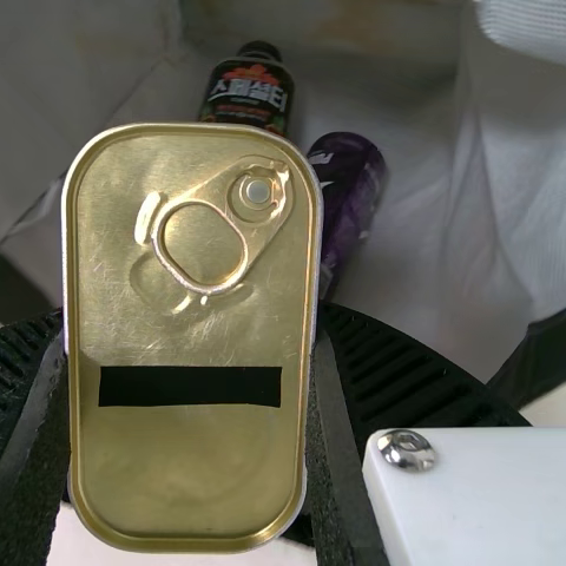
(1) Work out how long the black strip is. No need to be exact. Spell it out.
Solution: four centimetres
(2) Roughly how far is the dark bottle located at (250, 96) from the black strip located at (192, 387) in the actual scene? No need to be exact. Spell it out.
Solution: twenty-six centimetres
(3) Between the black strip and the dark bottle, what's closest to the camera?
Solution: the black strip
